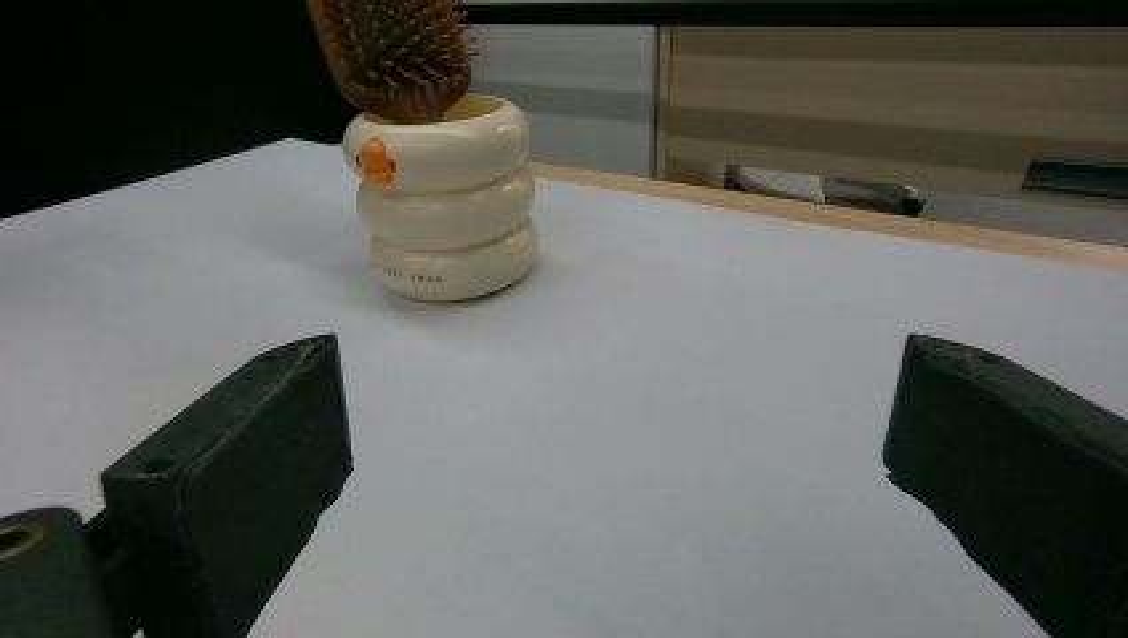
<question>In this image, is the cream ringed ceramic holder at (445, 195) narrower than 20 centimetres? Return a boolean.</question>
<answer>True</answer>
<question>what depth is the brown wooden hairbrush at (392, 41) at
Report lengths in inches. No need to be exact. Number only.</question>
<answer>12</answer>
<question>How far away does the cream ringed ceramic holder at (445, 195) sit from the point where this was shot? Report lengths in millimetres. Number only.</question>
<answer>299</answer>
